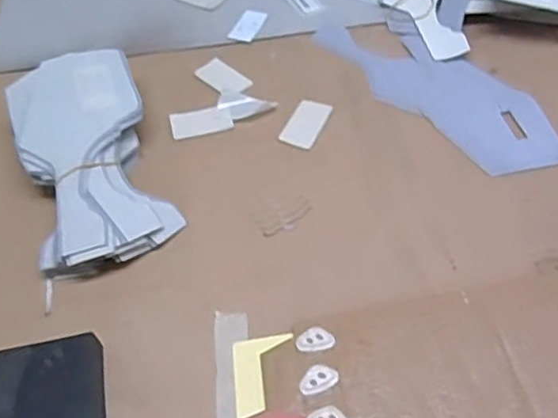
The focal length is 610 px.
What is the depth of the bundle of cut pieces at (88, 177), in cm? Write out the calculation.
Edge pixels: (70, 53), (118, 262)
Actual size ≈ 17.9 cm
Size in pixels = √((118 − 70)² + (262 − 53)²) = 214 px
Depth = focal length × actual size ÷ size in pixels = 610 × 17.9 ÷ 214 = 51.0 cm
